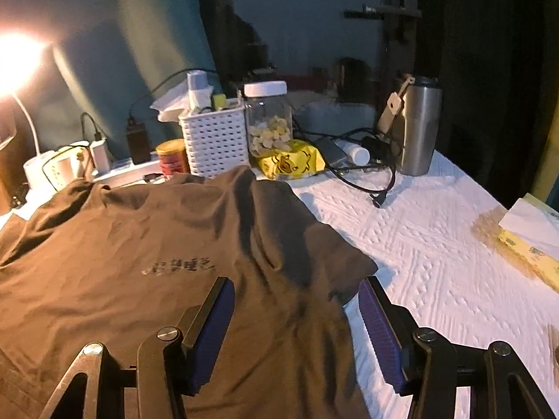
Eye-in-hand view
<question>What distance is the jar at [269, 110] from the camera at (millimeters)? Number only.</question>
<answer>383</answer>
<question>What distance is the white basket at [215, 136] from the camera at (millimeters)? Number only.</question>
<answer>381</answer>
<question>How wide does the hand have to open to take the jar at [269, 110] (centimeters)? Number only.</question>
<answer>6.8</answer>
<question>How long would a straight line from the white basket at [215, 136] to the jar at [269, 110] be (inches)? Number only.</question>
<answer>3.5</answer>
